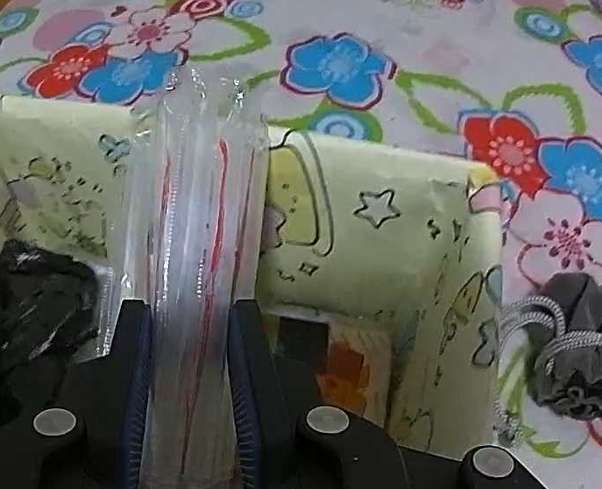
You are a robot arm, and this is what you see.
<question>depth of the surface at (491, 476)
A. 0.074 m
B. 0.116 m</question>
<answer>A.</answer>
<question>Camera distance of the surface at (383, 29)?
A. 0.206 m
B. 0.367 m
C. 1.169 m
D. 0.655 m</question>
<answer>B.</answer>
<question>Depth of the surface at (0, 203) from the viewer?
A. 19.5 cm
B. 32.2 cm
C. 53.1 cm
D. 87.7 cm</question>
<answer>A.</answer>
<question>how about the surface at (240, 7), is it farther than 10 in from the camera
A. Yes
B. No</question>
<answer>A.</answer>
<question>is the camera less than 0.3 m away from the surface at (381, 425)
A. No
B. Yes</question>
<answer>B.</answer>
